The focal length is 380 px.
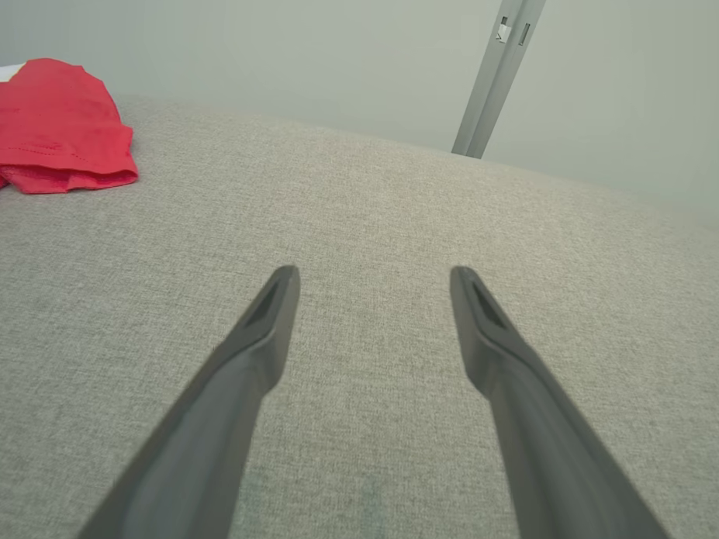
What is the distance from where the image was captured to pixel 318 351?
0.196 m

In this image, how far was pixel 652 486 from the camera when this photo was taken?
0.580 ft

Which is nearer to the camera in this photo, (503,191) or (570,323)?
(570,323)

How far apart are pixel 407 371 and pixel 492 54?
0.659 metres

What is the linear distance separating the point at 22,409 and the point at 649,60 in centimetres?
92.1

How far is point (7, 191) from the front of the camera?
246 millimetres

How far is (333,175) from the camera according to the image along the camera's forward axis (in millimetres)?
328

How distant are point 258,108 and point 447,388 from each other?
0.693 meters

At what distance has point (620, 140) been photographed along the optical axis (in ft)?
2.382

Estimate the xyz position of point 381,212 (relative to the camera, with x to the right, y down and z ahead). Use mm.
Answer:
(18, -46, 297)

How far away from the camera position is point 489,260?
27.3 cm

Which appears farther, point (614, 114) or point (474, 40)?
point (614, 114)

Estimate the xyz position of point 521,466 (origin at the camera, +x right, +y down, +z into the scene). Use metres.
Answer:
(0.028, 0.034, 0.064)

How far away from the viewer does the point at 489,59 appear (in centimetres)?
65.1

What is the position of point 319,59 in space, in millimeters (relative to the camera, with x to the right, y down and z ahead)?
(-73, -379, 662)

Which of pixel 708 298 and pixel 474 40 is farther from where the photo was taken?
pixel 474 40

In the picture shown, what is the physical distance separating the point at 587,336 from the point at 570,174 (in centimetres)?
66.8

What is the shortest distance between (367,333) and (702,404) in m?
0.201

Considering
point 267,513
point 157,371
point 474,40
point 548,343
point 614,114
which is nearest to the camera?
point 267,513

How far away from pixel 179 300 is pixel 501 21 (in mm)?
687

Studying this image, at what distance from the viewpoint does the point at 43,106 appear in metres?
0.266

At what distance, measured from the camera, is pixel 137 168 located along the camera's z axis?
28.8 centimetres

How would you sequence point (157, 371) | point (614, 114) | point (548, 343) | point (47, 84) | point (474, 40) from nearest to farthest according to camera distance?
point (157, 371)
point (548, 343)
point (47, 84)
point (474, 40)
point (614, 114)
